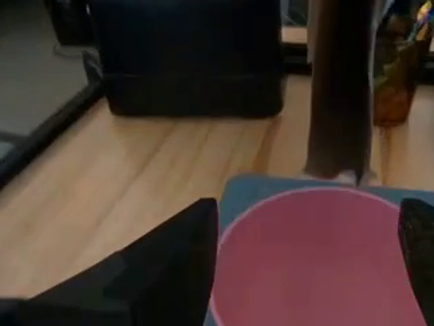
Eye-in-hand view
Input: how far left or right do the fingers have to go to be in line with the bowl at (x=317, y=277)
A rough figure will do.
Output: 2 cm right to line up with the bowl at (x=317, y=277).
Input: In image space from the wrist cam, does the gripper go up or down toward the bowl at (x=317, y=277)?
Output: Camera frame says down.
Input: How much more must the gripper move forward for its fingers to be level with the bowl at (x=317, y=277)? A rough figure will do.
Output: Around 17 cm to go.
